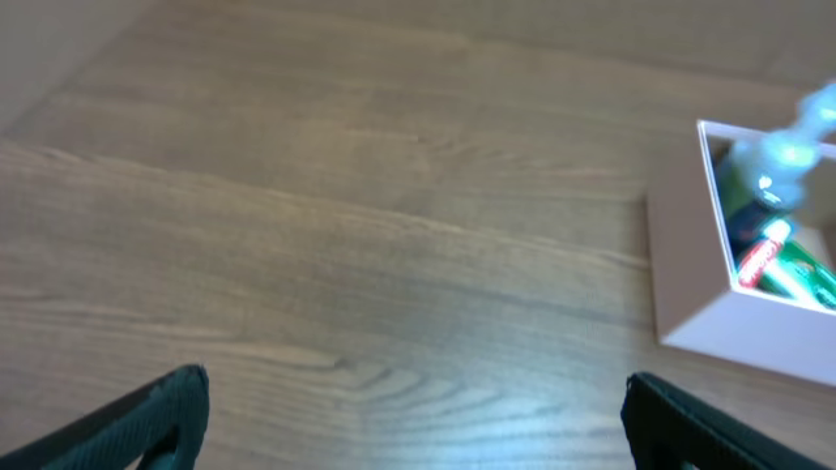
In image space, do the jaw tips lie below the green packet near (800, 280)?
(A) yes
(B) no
A
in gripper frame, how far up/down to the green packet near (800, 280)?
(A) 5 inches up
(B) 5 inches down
B
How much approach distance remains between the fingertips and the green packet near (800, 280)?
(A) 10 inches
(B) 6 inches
A
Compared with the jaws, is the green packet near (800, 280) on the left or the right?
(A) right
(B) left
A
